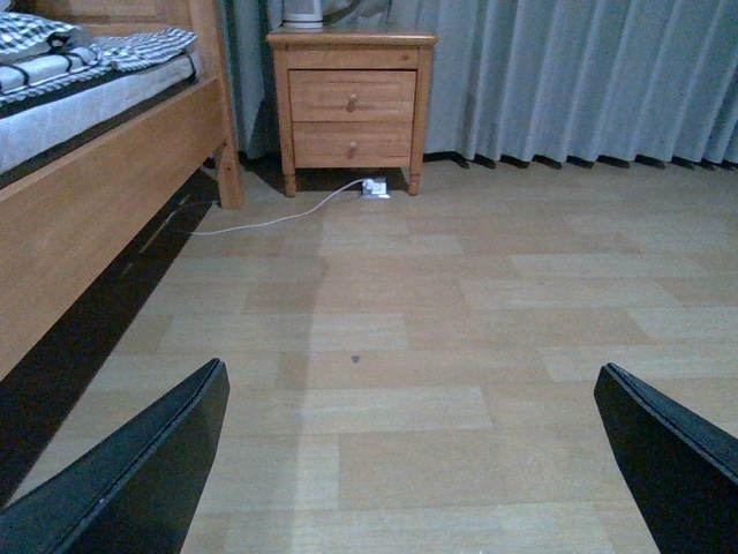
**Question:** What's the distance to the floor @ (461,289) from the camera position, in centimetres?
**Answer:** Roughly 106.1 centimetres

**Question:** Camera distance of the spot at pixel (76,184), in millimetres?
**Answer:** Roughly 618 millimetres

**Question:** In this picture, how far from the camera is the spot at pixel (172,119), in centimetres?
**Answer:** Roughly 101.0 centimetres

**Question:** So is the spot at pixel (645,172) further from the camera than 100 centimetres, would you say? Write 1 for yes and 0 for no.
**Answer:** 1

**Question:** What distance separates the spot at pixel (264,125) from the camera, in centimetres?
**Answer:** Roughly 178.0 centimetres

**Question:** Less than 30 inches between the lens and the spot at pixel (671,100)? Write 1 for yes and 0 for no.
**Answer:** 0

